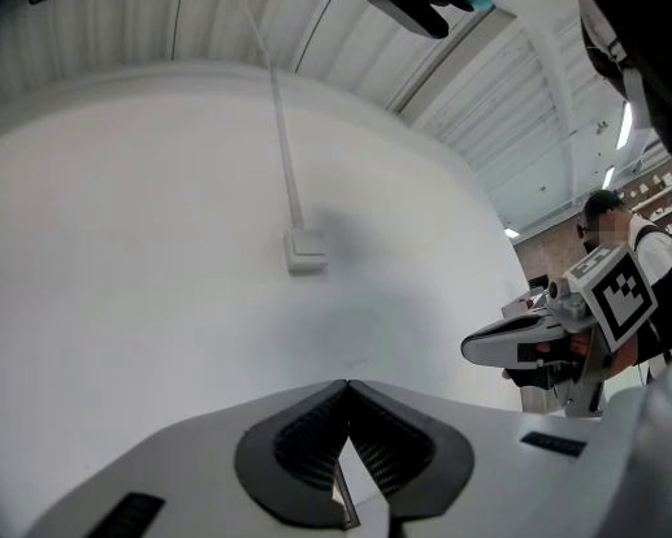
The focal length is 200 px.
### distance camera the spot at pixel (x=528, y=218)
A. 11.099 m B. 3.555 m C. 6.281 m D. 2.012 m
B.

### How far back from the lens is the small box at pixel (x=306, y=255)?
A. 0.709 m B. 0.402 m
B.

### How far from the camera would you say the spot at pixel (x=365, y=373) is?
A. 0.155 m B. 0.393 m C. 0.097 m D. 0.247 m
B.

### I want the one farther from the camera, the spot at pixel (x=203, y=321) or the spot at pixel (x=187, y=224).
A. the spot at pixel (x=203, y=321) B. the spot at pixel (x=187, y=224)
B.

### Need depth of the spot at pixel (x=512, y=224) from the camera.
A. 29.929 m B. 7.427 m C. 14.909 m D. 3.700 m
D.

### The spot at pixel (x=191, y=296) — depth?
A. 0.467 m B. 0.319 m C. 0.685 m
B.

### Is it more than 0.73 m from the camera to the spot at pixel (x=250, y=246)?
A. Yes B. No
B.

